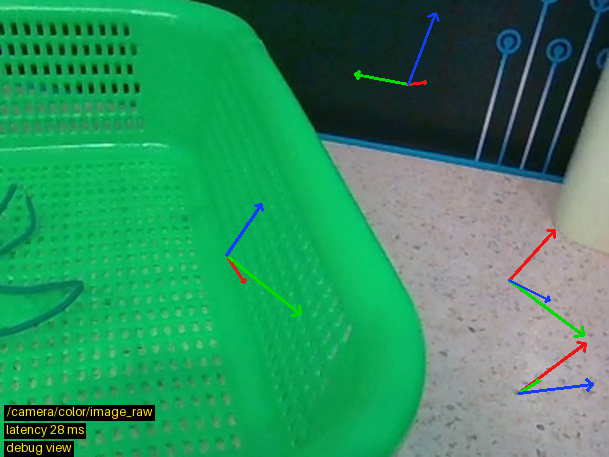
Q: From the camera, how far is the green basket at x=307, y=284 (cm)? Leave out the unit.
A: 23.8
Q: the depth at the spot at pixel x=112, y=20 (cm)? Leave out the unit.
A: 39.8
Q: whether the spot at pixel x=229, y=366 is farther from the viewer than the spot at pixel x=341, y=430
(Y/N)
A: Y
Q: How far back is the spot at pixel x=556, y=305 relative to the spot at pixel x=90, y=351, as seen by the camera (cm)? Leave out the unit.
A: 6.0
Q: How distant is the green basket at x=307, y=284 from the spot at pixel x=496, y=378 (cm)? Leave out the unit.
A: 12.5
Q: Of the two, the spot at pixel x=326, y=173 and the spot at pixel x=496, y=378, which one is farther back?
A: spot at pixel x=496, y=378
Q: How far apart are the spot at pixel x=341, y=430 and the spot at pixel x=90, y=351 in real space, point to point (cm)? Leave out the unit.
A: 16.5
